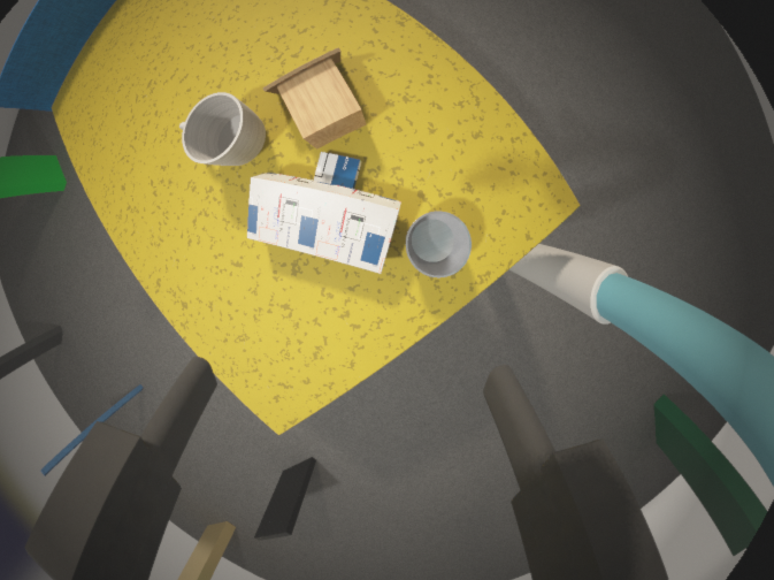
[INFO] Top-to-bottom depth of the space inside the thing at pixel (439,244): 2 inches
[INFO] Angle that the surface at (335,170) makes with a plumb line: 90°
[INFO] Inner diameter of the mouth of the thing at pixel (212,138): 3 inches
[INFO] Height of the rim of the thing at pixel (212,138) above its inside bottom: 3 inches
